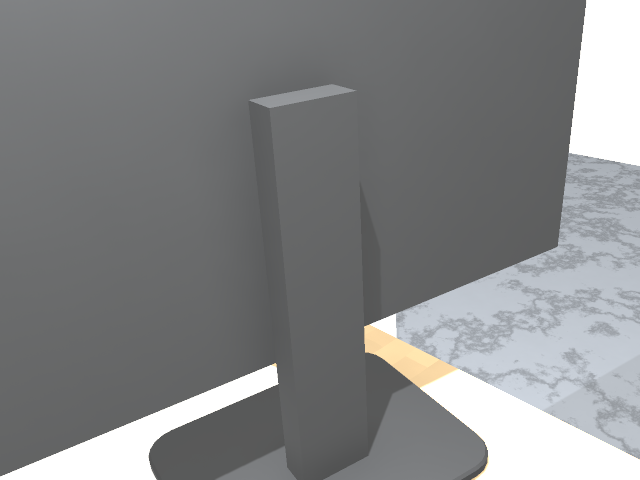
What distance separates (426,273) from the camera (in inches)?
18.62

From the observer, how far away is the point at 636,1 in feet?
10.395

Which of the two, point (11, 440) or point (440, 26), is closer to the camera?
point (11, 440)

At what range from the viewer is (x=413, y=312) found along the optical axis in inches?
88.12

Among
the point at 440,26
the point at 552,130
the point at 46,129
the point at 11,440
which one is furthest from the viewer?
the point at 552,130

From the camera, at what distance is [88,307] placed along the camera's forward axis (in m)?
0.339

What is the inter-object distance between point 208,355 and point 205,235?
80mm

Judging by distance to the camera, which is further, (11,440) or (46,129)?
(11,440)

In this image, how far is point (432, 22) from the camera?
396 millimetres

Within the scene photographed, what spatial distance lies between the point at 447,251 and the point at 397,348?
0.161m

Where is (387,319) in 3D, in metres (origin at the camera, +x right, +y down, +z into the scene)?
(0.196, 0.231, 1.829)

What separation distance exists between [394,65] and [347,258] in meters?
0.123

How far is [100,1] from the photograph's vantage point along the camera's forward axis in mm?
291

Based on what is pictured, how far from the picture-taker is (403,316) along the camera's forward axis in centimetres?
221.9

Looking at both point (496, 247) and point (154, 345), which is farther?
point (496, 247)

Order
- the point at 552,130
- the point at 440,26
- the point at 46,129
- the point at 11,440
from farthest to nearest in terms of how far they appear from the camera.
the point at 552,130, the point at 440,26, the point at 11,440, the point at 46,129

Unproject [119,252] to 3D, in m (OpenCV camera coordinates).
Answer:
(-0.107, 0.007, 0.337)

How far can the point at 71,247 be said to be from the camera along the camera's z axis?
323mm

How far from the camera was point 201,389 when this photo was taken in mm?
398

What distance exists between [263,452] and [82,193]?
256mm

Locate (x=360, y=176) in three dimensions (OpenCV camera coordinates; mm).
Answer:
(26, -41, 408)

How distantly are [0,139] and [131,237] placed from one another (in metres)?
0.081

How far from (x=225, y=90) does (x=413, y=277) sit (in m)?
0.206
